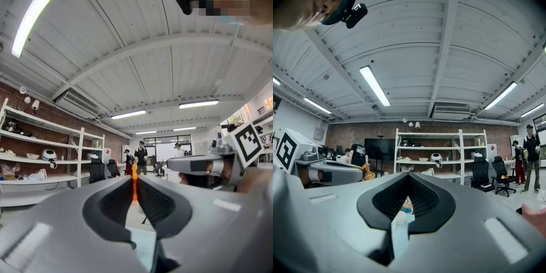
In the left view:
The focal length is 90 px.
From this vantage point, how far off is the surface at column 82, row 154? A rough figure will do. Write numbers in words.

two hundred eighty centimetres

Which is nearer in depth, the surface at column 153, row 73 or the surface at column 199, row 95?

the surface at column 153, row 73

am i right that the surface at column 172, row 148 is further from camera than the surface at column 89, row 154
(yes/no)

yes

